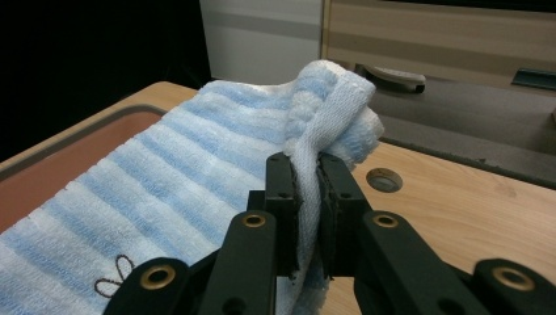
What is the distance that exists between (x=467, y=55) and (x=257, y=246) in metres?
1.38

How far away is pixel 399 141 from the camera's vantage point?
1401 mm

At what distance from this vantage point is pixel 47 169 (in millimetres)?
346

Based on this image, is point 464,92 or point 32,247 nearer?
point 32,247

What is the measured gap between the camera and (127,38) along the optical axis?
4.948ft

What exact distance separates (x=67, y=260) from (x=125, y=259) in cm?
2.0

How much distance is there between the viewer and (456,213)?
35.2cm

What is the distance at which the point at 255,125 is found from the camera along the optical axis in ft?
0.58

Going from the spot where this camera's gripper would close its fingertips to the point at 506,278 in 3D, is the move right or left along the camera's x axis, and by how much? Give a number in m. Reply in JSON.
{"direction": "right", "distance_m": 0.034}

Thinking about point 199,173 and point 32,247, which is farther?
point 199,173

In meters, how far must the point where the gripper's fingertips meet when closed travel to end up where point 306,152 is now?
0.01

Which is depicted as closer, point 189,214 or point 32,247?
point 32,247

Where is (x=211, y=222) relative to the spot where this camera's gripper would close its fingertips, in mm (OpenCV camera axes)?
(-39, 24, 20)

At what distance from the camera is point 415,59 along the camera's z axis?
4.045 ft

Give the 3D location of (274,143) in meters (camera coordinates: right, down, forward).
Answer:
(-0.002, -0.008, 0.163)

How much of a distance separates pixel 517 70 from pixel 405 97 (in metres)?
0.64

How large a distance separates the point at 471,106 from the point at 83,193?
75.13 inches

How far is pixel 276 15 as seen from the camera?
1.38 meters

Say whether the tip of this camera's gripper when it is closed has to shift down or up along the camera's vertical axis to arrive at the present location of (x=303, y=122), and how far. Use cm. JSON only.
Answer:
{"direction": "up", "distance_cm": 2.1}

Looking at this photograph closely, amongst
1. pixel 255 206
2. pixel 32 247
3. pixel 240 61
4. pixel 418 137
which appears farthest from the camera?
pixel 240 61

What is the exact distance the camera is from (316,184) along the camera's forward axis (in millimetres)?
95

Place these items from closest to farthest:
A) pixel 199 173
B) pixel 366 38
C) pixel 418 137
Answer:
pixel 199 173
pixel 366 38
pixel 418 137

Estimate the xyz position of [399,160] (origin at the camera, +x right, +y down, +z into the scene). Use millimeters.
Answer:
(184, 6, 430)

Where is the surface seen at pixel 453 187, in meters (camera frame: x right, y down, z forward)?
(0.238, 0.041, 0.384)

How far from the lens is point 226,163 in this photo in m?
0.16

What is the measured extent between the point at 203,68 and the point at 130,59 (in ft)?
1.32

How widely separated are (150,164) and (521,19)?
4.371 ft
